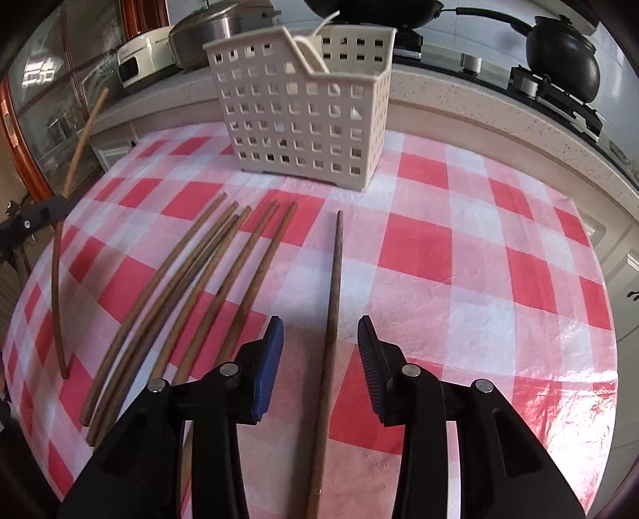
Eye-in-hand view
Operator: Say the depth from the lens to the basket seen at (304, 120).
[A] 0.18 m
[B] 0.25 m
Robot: [A] 0.18 m
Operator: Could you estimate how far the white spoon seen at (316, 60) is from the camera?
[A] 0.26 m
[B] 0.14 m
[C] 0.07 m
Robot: [B] 0.14 m
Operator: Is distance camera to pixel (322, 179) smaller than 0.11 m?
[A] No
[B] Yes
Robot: [A] No
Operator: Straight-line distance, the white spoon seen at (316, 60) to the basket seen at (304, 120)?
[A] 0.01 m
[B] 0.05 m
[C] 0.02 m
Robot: [B] 0.05 m
